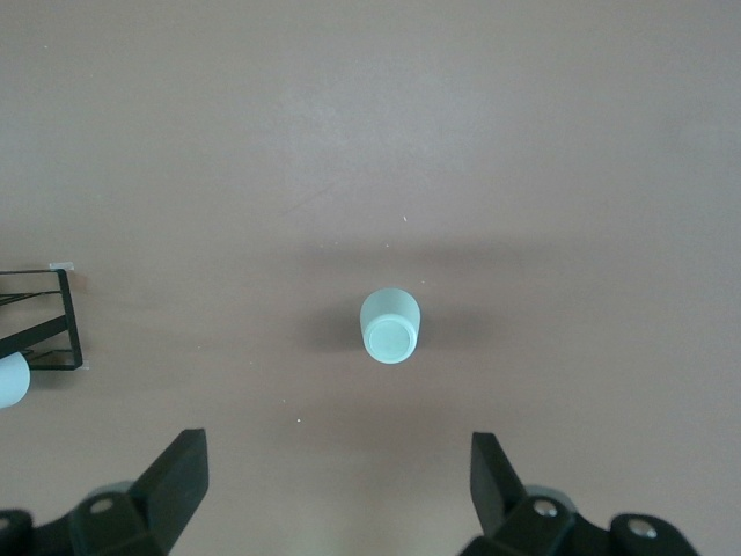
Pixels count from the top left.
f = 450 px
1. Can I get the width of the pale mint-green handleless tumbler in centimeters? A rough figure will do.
6 centimeters.
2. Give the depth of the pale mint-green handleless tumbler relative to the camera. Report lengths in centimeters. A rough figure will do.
48 centimeters.
